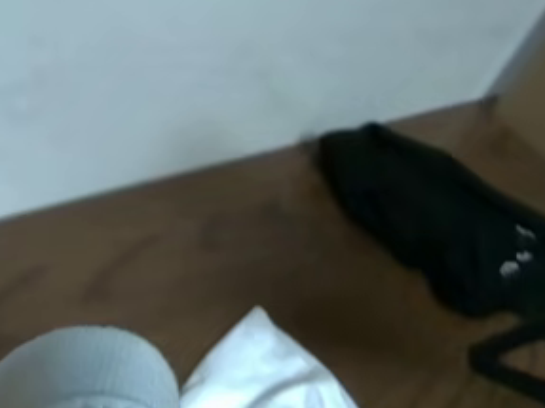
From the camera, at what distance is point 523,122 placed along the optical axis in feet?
3.153

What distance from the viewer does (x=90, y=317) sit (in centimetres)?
49.7

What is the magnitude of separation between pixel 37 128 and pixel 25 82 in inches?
1.92

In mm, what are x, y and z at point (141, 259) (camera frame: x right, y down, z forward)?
(-123, 51, 563)

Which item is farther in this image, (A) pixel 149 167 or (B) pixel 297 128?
(B) pixel 297 128

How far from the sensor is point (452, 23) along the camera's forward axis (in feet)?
2.596

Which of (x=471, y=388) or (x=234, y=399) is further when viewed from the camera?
(x=471, y=388)

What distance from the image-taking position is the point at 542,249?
0.746 meters

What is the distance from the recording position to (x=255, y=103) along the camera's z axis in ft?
2.167

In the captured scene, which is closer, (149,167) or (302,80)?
(149,167)

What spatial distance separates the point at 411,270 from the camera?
682 millimetres

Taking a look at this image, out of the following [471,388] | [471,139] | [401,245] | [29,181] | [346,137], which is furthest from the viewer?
[471,139]

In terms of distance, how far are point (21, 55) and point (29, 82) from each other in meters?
0.025

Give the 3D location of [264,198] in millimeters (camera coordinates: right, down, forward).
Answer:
(-11, -5, 683)

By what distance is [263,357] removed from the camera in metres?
0.524

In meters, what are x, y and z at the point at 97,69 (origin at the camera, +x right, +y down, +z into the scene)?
(-0.141, -0.109, 0.491)

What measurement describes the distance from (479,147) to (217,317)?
1.696 feet

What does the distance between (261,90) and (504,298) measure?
32.6 centimetres

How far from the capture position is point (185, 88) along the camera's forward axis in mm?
575

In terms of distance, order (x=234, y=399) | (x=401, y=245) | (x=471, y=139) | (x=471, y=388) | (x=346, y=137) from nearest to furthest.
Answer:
(x=234, y=399) < (x=471, y=388) < (x=401, y=245) < (x=346, y=137) < (x=471, y=139)

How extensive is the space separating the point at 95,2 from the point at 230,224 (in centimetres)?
26.8

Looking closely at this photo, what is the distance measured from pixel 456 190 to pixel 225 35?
361 mm

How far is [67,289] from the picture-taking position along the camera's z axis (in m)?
0.509
